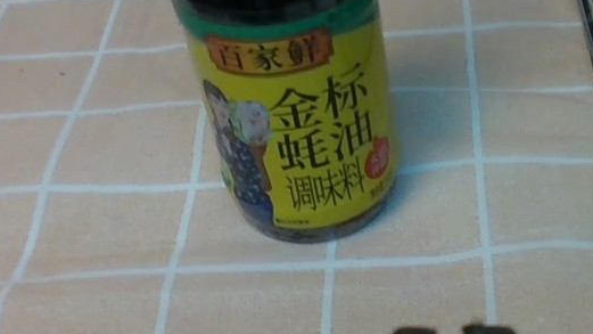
Give the pixel coordinates of the short squat bottle.
Answer: <279, 19>
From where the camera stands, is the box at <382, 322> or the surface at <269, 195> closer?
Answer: I can't see the box here.
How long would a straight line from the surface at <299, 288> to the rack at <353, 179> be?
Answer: I don't see a rack.
